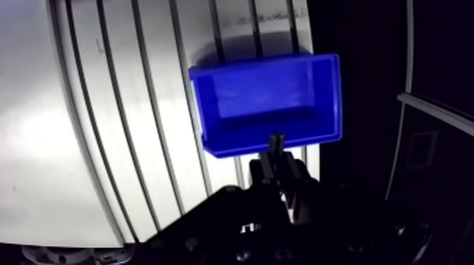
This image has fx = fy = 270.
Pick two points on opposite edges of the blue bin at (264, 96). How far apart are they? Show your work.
Real span ~ 17.0 cm
Edges: (199, 113), (340, 94)
Apparent span = sqrt((340 - 199)**2 + (113 - 94)**2) = 142 px
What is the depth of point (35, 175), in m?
0.378
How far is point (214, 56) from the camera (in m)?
0.340
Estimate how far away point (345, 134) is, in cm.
141.5
